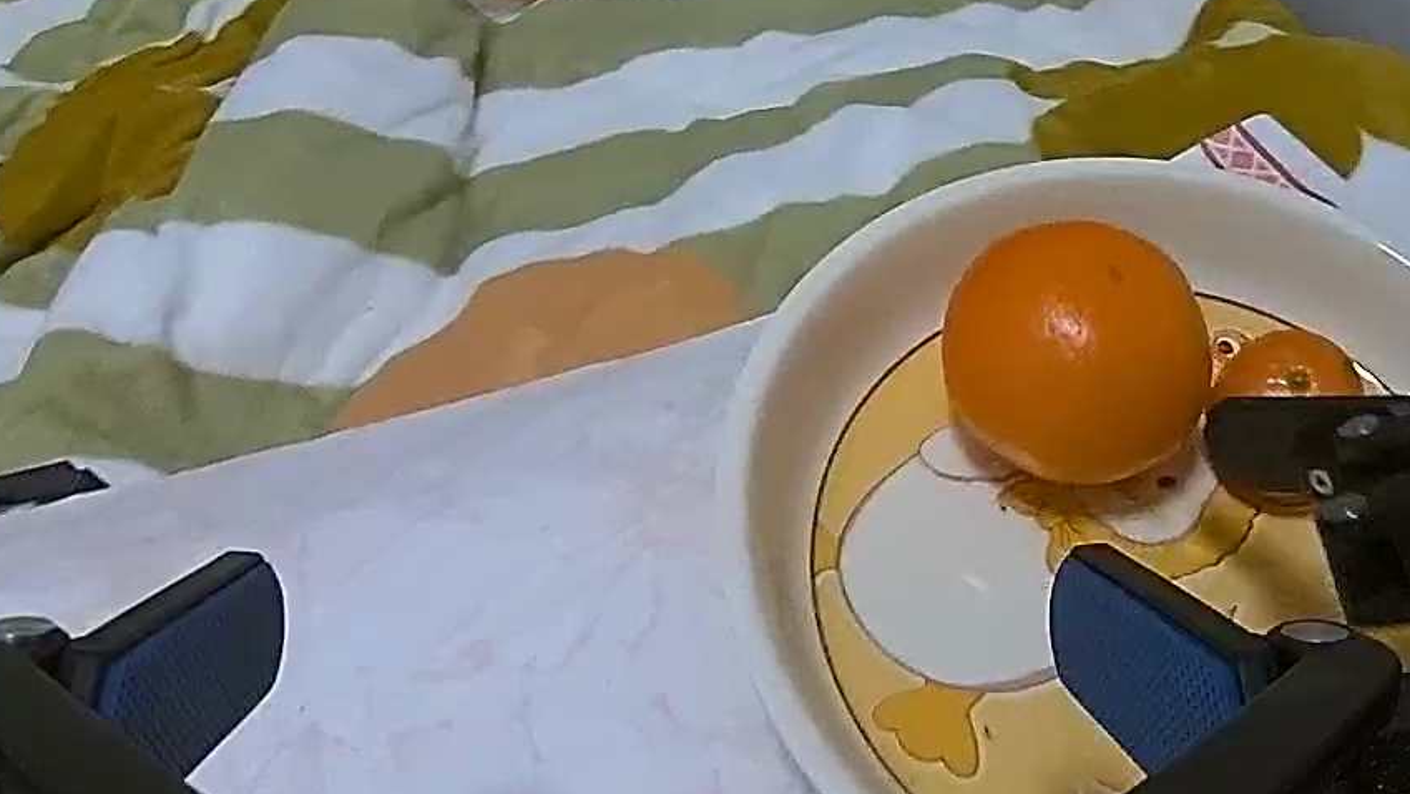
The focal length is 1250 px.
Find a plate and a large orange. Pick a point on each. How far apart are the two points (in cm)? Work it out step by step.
Plate: pixel (886, 560), depth ≈ 25.5 cm
Large orange: pixel (1080, 357), depth ≈ 23.9 cm
Gap across the image ≈ 5.7 cm
Depth gap = 25.5 − 23.9 = 1.6 cm
Straight-line distance = √(gap across the image² + depth gap²) = √(5.7² + 1.6²) = 5.9 cm
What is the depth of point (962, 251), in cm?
28.9
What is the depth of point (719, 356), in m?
0.319
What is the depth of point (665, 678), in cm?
24.4
